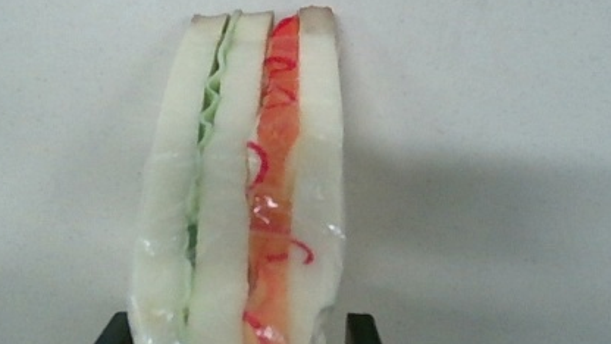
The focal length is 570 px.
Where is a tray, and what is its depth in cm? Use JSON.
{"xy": [550, 162], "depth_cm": 19.2}
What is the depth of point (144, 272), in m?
0.13
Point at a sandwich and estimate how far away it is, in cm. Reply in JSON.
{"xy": [241, 281], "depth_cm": 13.1}
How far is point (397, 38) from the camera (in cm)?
18.8
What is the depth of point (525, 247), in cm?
19.8
